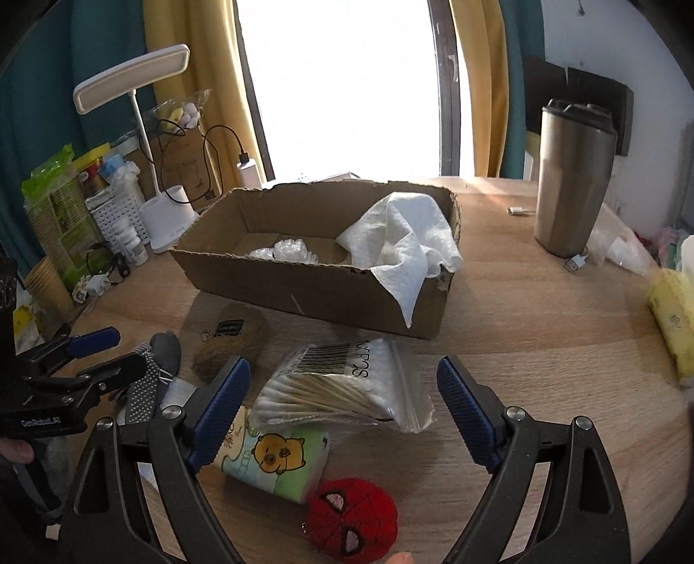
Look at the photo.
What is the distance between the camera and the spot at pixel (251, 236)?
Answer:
33.2 centimeters
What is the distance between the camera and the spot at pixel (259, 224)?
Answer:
32.3 centimeters
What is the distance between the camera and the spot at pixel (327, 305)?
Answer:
19.6 centimeters
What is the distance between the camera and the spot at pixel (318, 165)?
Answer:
121.0 centimeters
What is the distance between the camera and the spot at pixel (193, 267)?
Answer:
22.6 centimeters
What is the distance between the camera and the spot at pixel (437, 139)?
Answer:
107.3 centimeters
